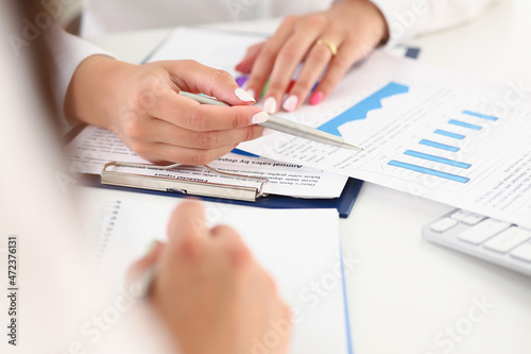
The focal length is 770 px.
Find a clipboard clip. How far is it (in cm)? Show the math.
Pixel: (182, 183)
Edges: (101, 172), (264, 194)
Size in the image = √((264 - 101)² + (194 - 172)²) = 164 px
Physical size ≈ 12.3 cm
Distance = focal length · physical size / size in the image = 770 · 12.3 / 164 = 57.8 cm
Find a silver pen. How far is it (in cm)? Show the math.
Pixel: (287, 127)
Edges: (178, 93), (361, 150)
Size in the image = √((361 - 178)² + (150 - 93)²) = 192 px
Physical size ≈ 14.4 cm
Distance = focal length · physical size / size in the image = 770 · 14.4 / 192 = 57.8 cm
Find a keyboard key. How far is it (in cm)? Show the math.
Pixel: (483, 231)
Edges: (460, 239), (508, 222)
Size in the image = √((508 - 460)² + (239 - 222)²) = 51 px
Physical size ≈ 3.4 cm
Distance = focal length · physical size / size in the image = 770 · 3.4 / 51 = 51.3 cm
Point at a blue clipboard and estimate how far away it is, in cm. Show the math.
Pixel: (259, 202)
Edges: (85, 183), (353, 202)
Size in the image = √((353 - 85)² + (202 - 183)²) = 269 px
Physical size ≈ 19.6 cm
Distance = focal length · physical size / size in the image = 770 · 19.6 / 269 = 56.1 cm
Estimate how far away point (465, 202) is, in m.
0.541
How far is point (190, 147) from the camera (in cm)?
58.8
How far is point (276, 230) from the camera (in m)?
0.519
